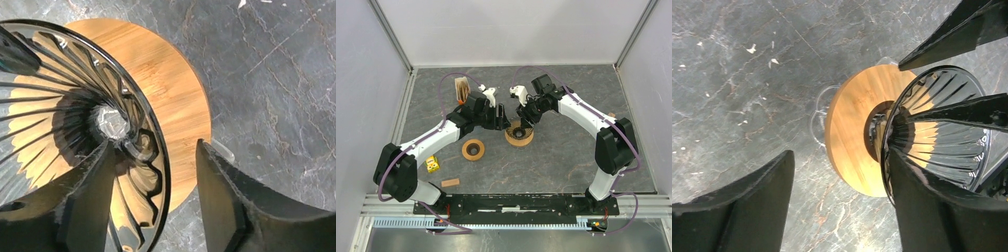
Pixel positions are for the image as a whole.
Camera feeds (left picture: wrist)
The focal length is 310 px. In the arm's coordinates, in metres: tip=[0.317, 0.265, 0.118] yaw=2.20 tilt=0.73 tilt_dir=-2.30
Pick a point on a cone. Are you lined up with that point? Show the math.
Cone: at (30, 120)
Going straight down, the gripper lands at: (161, 140)
Gap right in the image ≈ -0.066 m
Gap up in the image ≈ 0.012 m
Image right, in the arm's axes = (cos(yaw), sin(yaw)) = (cos(2.20), sin(2.20)) = (-0.589, 0.808)
Image up, in the arm's axes = (-sin(yaw), cos(yaw)) = (-0.808, -0.589)
Move = gap right * image right + gap up * image up = -0.066 * (-0.589, 0.808) + 0.012 * (-0.808, -0.589) = (0.029, -0.060) m
New position = tip + move = (0.317, 0.265) + (0.029, -0.060) = (0.346, 0.205) m
Length of the move = sqrt(0.029^2 + (-0.060)^2) = 0.067 m
Lined up (within 0.02 m)? 0.067 >= 0.02, so no
